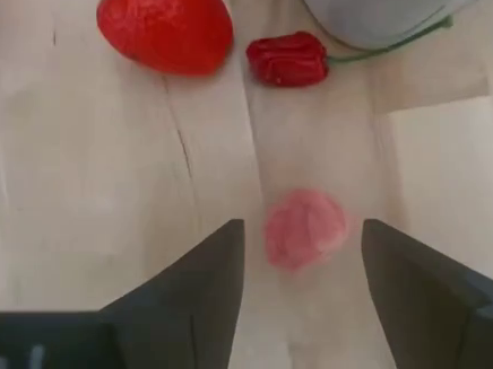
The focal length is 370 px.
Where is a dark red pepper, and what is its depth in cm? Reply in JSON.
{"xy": [286, 59], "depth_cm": 12.7}
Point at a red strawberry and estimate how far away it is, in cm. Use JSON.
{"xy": [165, 14], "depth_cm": 10.7}
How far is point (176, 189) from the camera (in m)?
0.137
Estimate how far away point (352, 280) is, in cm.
13.7
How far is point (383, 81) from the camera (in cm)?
13.9
